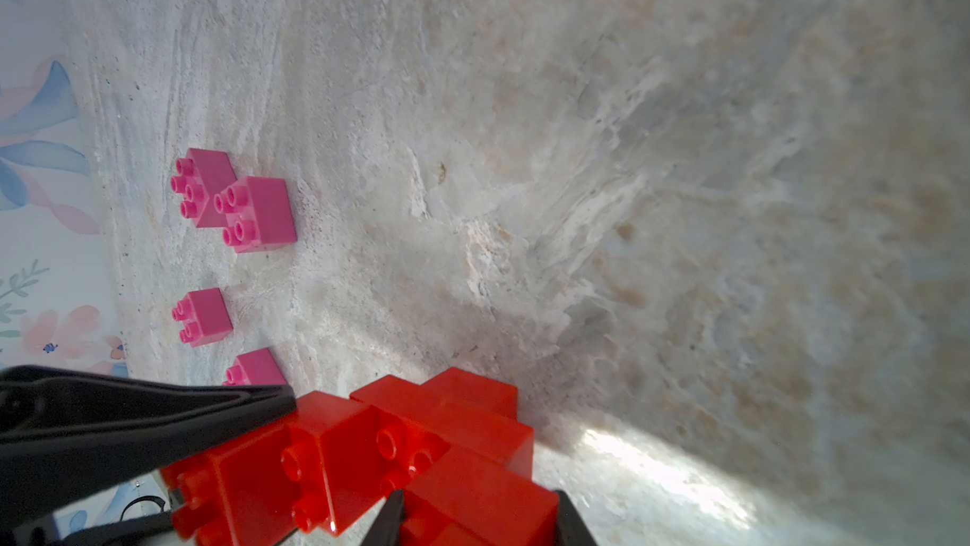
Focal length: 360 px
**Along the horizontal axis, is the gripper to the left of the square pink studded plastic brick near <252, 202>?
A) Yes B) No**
B

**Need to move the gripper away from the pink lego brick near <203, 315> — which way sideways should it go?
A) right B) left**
A

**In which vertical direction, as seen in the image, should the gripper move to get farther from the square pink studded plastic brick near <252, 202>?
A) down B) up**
A

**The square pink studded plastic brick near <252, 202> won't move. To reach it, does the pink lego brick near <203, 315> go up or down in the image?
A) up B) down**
A

